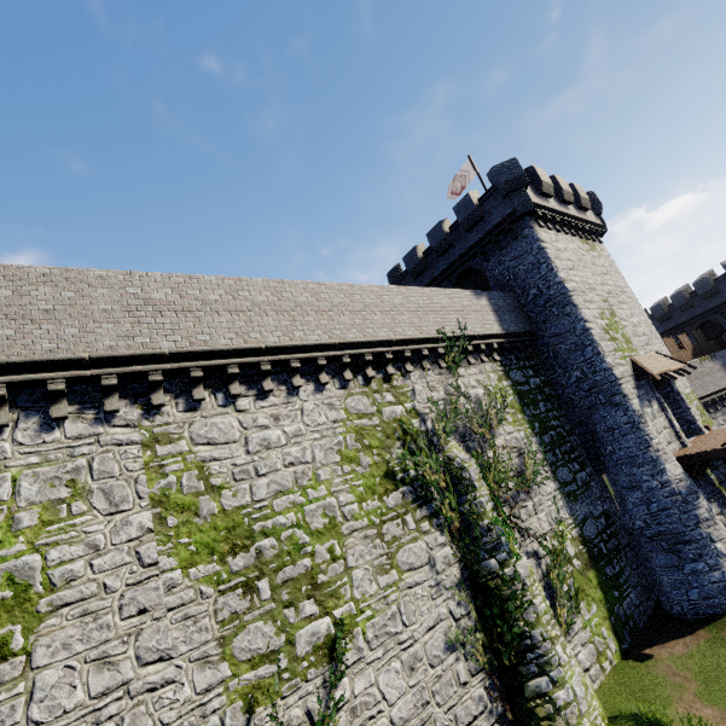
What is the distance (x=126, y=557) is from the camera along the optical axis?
27.0 feet

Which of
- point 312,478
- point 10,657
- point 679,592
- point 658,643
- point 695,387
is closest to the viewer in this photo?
point 10,657

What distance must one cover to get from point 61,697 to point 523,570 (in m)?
12.3

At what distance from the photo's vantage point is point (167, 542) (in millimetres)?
8721

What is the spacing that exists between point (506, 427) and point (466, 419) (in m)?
2.49

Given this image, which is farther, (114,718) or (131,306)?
(131,306)

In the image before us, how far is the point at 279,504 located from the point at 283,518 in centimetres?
38

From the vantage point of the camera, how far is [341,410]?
12879mm

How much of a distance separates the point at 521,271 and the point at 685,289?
26.6 metres

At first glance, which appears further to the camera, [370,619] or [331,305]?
[331,305]

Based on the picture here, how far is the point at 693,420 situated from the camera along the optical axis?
70.8ft

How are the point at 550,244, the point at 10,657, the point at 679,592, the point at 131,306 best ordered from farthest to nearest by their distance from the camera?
the point at 550,244
the point at 679,592
the point at 131,306
the point at 10,657

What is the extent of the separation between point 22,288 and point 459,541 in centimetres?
1418

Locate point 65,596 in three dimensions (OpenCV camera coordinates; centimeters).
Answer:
(-581, 455, 747)

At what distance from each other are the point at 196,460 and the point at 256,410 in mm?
2166

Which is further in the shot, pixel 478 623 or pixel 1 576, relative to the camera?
pixel 478 623

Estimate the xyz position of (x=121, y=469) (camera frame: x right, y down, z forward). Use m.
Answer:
(-5.59, 2.45, 8.83)

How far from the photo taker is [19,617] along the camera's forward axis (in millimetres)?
7022

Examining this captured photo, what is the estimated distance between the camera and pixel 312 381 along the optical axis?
1273 cm

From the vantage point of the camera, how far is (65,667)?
23.2 feet

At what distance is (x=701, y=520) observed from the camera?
53.9 feet

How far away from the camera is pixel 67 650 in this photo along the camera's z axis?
718 centimetres

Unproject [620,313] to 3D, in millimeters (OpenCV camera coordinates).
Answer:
(14989, -2897, 22827)
